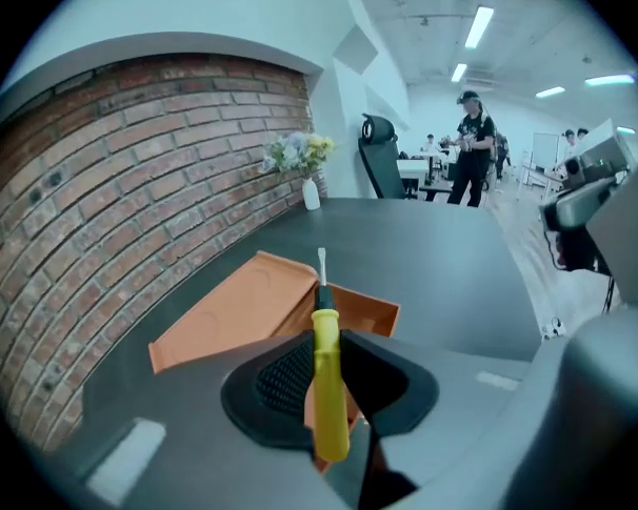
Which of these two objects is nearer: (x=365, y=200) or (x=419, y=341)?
(x=419, y=341)

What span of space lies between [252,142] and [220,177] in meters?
0.187

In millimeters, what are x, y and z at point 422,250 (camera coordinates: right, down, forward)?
(230, -10, 315)

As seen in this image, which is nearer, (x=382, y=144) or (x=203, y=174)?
(x=203, y=174)

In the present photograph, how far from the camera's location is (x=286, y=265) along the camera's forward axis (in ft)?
0.777

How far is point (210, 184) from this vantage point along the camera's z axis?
417mm

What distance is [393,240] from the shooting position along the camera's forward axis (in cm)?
36.7

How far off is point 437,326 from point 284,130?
2.747 feet

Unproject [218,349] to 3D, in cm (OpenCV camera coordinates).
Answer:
(-11.3, 10.5, 14.5)

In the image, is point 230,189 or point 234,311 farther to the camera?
point 230,189

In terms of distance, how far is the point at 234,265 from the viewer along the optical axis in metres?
0.418

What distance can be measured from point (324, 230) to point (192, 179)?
1.402 feet

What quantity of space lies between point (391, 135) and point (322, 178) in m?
0.521

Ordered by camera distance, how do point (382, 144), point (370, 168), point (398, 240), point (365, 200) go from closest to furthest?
point (398, 240)
point (365, 200)
point (370, 168)
point (382, 144)

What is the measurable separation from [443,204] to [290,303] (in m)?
0.625

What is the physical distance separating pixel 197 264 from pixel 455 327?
63.4 cm

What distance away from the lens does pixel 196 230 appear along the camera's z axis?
0.413m

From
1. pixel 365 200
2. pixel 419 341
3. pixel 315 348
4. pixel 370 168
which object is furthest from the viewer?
pixel 370 168

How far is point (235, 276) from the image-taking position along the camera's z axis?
24.4 centimetres

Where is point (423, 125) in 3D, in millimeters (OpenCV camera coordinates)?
(2889, -3647, 3202)

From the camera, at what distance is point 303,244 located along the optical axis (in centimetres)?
43.2

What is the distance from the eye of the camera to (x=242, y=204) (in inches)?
20.75

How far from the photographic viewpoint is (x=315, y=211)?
0.615 m
